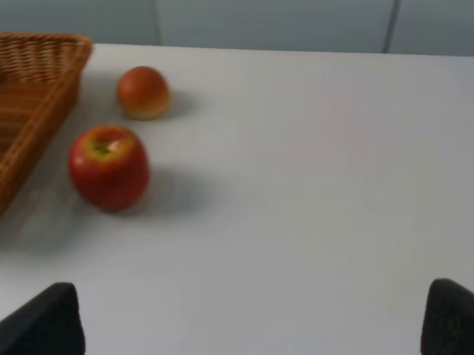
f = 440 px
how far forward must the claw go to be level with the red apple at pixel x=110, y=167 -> Around 0.300 m to go.
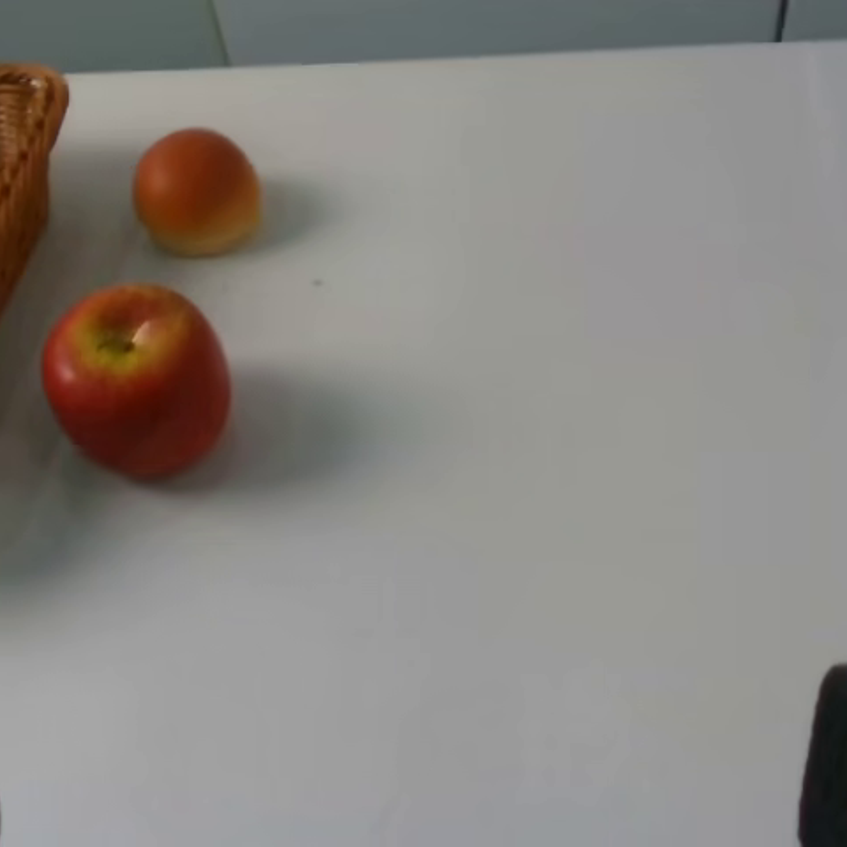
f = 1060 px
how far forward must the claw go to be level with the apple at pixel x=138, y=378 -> Around 0.312 m to go.
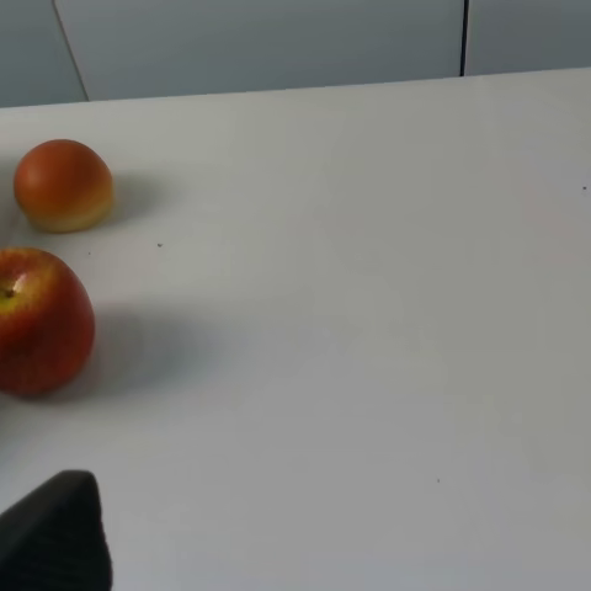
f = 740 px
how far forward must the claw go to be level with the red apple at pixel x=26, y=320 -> Around 0.274 m to go.
